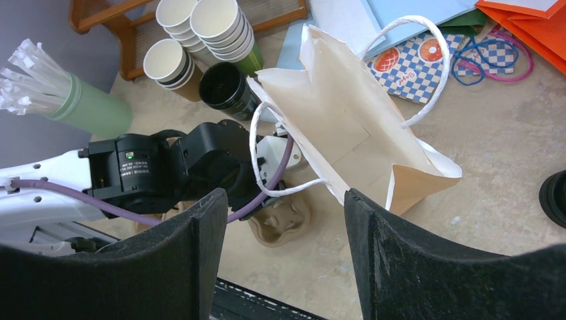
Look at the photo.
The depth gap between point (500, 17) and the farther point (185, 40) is 0.086 m.
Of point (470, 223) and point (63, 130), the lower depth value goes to point (470, 223).
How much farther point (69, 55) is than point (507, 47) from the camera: 0.228 m.
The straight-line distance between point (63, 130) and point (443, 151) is 0.873 m.
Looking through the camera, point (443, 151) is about 0.485 m away.
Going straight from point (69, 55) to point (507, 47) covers 0.950 m.
